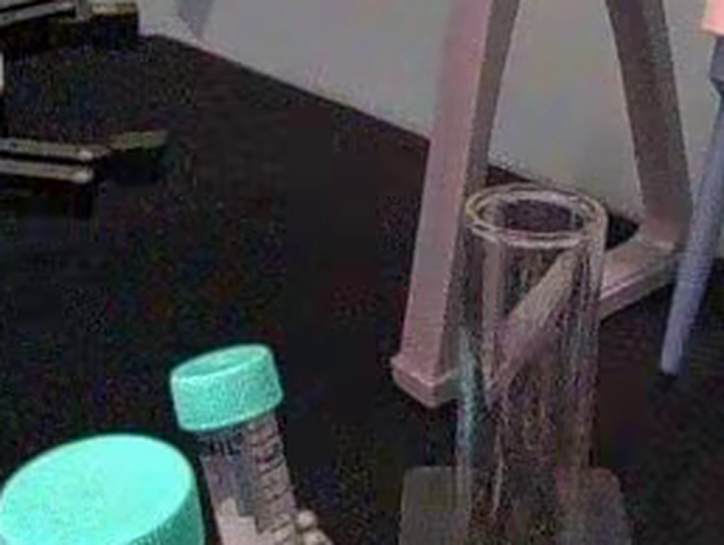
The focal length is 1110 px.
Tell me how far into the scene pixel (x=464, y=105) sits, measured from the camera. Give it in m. 0.389 metres.
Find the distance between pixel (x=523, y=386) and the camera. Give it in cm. 13.1 centimetres.
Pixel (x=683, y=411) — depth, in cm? 40.9 centimetres.
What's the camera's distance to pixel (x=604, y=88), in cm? 53.9 centimetres.
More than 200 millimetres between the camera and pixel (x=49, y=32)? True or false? True.
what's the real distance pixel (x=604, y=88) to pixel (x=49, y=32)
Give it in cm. 26.6 centimetres.
